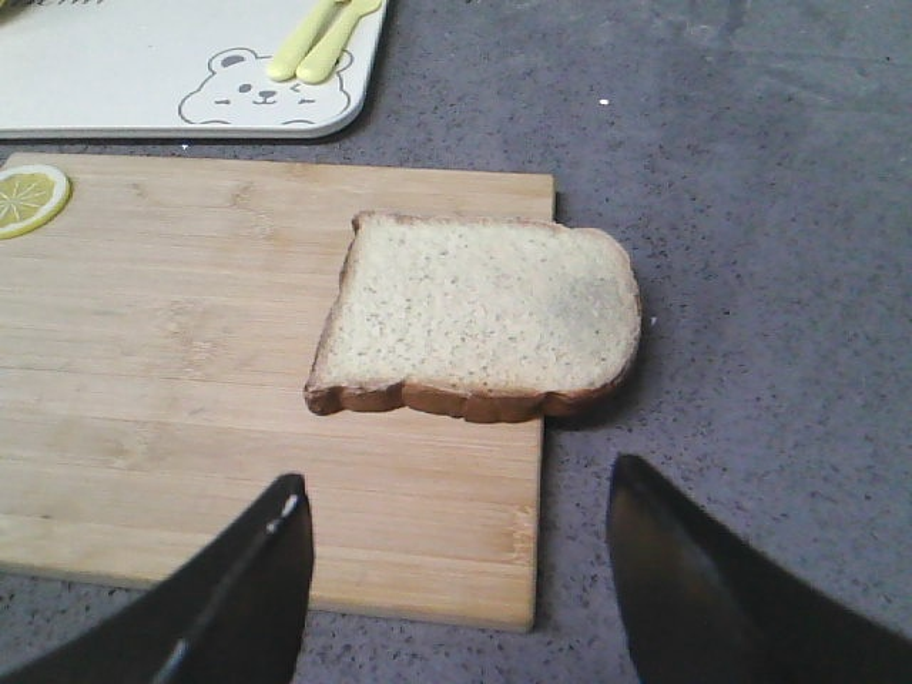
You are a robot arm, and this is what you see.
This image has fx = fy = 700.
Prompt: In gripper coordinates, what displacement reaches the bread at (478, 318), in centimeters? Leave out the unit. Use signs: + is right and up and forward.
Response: (0.7, -3.5, 19.4)

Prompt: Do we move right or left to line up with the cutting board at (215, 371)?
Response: left

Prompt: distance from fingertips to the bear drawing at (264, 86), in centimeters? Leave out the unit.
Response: 43.5

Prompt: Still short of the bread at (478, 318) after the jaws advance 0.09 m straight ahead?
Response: Yes

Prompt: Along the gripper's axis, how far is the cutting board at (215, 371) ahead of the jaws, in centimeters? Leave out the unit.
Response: 19.4

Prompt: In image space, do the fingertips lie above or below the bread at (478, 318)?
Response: Below

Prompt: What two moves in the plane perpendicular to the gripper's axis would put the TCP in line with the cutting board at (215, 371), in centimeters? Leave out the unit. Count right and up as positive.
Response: (-11.2, -6.1)

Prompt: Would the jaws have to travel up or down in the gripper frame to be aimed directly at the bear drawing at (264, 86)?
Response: up

